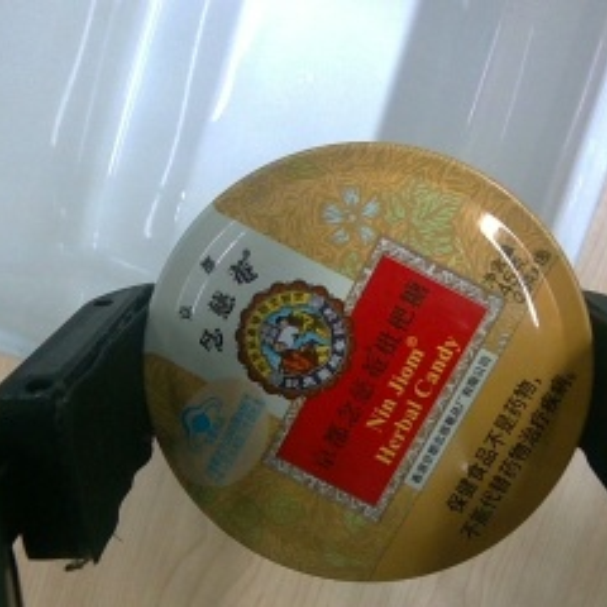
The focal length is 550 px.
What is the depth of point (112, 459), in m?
0.078
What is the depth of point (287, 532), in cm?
9.0
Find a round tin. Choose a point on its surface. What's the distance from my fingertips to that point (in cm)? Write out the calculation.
Where the fingertips would meet: at (352, 340), depth: about 11.4 cm
Round tin: at (370, 347), depth: about 8.4 cm
Forward = object depth - fingertip depth = 8.4 - 11.4 = -3.0 cm
Right of the fingertips: about 0.0 cm
Down from the fingertips: about -0.1 cm
Straight-line distance = sqrt(forward^2 + right^2 + down^2) = sqrt((-3.0)^2 + 0.0^2 + (-0.1)^2) = 3.0 cm
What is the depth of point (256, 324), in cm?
8.5
